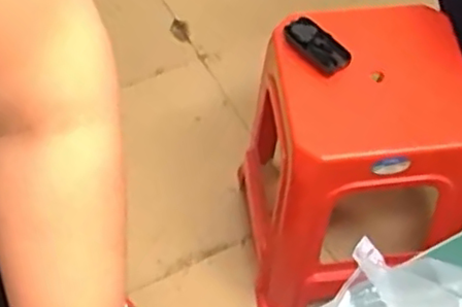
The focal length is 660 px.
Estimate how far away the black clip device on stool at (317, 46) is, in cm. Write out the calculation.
Opposite edges: (289, 21), (343, 69)
Actual span parallel to the image plane ≈ 10.6 cm
Span in the image = √((343 - 289)² + (69 - 21)²) = 72 px
Distance = focal length × actual span / span in the image = 660 × 10.6 / 72 = 97.2 cm
